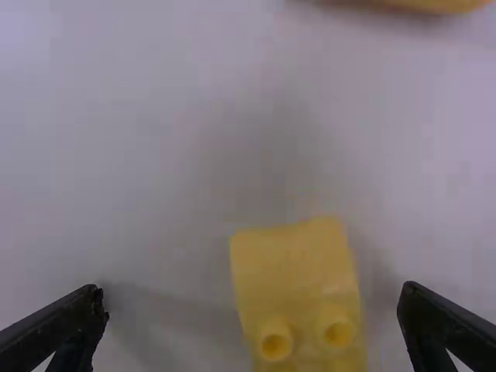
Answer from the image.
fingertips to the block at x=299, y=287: 1.0 in
